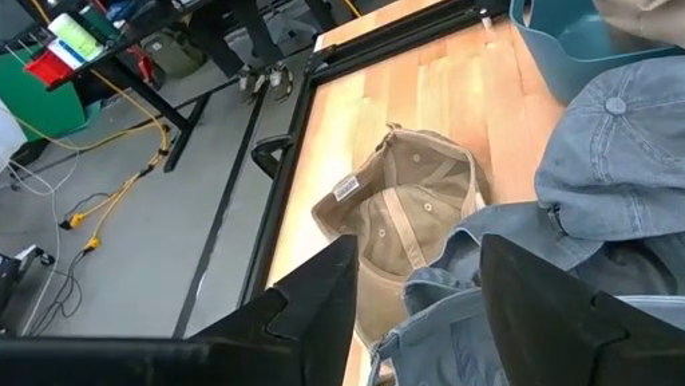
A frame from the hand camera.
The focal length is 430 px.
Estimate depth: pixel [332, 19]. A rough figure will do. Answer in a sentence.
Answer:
The camera is 2.4 metres from pixel [332, 19].
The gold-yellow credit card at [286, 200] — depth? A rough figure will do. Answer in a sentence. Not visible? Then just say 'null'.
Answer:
null
